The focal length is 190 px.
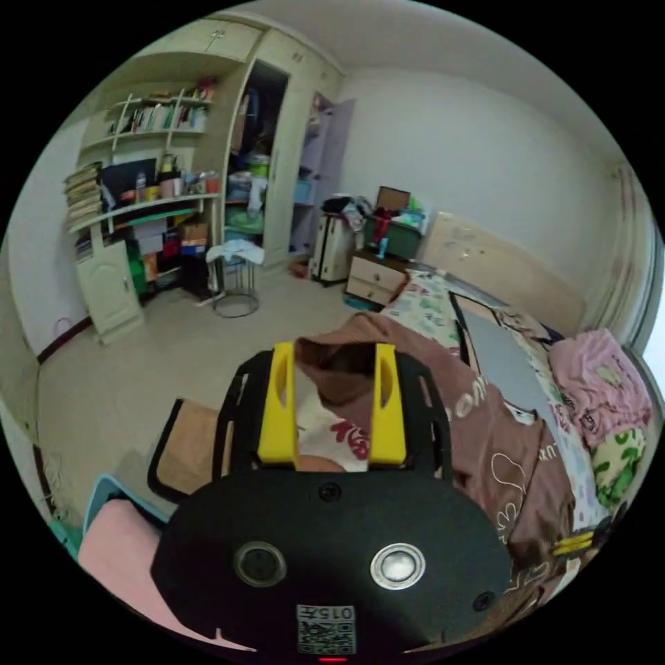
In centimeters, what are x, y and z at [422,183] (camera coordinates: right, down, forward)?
(114.5, -202.9, 189.0)

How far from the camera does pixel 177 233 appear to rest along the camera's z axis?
154.2 cm

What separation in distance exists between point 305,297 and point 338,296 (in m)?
0.44

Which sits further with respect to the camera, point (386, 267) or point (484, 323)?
point (386, 267)

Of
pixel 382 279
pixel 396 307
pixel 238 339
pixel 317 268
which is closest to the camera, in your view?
pixel 396 307

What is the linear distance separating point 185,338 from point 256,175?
6.375 ft

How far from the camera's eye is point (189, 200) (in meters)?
1.29

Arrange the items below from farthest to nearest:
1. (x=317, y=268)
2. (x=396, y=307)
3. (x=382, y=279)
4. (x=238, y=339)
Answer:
1. (x=317, y=268)
2. (x=382, y=279)
3. (x=238, y=339)
4. (x=396, y=307)

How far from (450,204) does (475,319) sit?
66.12 inches

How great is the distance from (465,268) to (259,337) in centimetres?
252.2

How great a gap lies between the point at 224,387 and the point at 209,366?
256 mm

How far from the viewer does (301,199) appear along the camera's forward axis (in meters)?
2.48

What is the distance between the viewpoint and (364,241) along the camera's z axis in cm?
222.8

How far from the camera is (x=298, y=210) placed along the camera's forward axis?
2.69m

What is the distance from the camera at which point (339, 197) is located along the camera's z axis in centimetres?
204.3

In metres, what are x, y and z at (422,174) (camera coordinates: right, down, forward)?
(1.145, -2.147, 1.827)

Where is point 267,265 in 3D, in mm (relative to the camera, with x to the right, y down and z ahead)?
(-967, -1046, 2541)

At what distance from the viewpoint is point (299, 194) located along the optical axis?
94.09 inches

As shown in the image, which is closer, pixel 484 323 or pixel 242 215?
pixel 484 323

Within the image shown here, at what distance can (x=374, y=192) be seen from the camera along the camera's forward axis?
2.25 meters

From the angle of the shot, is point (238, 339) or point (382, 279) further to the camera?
point (382, 279)

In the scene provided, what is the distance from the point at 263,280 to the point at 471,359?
2588mm

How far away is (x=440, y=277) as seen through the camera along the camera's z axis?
1.97 metres
